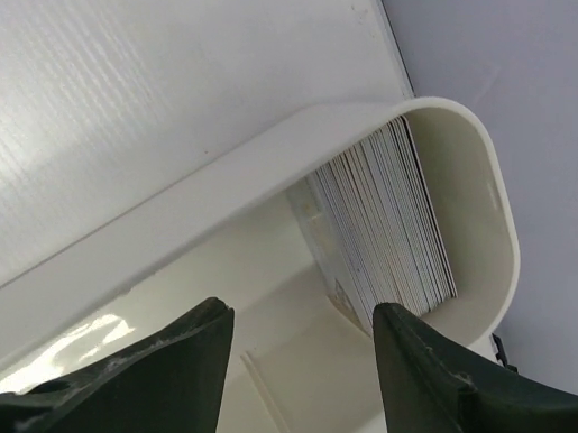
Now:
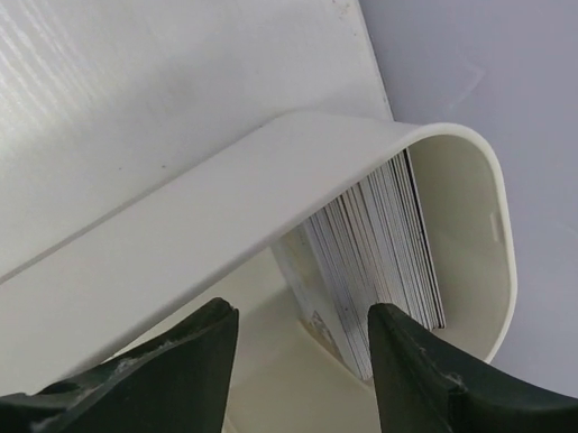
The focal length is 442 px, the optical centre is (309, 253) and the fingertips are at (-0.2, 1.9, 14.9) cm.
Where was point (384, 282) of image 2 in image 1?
[393, 247]
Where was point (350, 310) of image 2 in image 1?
[362, 272]
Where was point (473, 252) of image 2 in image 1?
[476, 221]
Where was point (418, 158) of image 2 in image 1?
[418, 132]
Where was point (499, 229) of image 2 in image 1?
[497, 198]
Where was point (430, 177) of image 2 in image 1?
[431, 150]
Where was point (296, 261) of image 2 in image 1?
[319, 235]
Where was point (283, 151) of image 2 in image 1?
[299, 132]
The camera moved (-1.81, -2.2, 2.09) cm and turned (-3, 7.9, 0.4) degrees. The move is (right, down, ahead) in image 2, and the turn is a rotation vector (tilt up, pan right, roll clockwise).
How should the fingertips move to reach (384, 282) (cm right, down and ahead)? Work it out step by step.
Match in image 1: (393, 247)
Lens distortion: small
Corrected for the turn = (393, 247) rotated by (3, -7.9, -0.4) degrees = (331, 224)
Disparity in y = 224 - 282 = -58 px
Pixels from centre = 224 - 253 = -29 px
Depth = (focal length * move down - pixels from centre * move ahead) / disparity = (442 * (-2.2) - (-29) * 2.09) / (-58) = (-972.4 - (-60.61)) / (-58) = -911.79 / (-58) = 15.7 cm
Right of the camera = (x - centre x) * depth / focal length = (384 - 309) * 15.7 / 442 = 2.7 cm
Down from the camera = (y - centre y) * depth / focal length = (282 - 253) * 15.7 / 442 = 1.0 cm
From the fingertips = (right, down, depth) - fingertips = (2.7, 1.0, 15.7) - (-0.2, 1.9, 14.9) = (2.9, -0.9, 0.8) cm
If I closed now, would that point be between the fingertips? maybe
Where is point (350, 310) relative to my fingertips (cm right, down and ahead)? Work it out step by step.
Match in image 1: (362, 272)
Lens distortion: small
Corrected for the turn = (362, 272) rotated by (3, -7.9, -0.4) degrees = (301, 249)
Disparity in y = 249 - 310 = -61 px
Pixels from centre = 249 - 253 = -4 px
Depth = (focal length * move down - pixels from centre * move ahead) / disparity = (442 * (-2.2) - (-4) * 2.09) / (-61) = (-972.4 - (-8.36)) / (-61) = -964.04 / (-61) = 15.8 cm
Right of the camera = (x - centre x) * depth / focal length = (350 - 309) * 15.8 / 442 = 1.5 cm
Down from the camera = (y - centre y) * depth / focal length = (310 - 253) * 15.8 / 442 = 2.0 cm
From the fingertips = (right, down, depth) - fingertips = (1.5, 2.0, 15.8) - (-0.2, 1.9, 14.9) = (1.7, 0.1, 0.9) cm
If I closed now, would that point be between the fingertips? yes
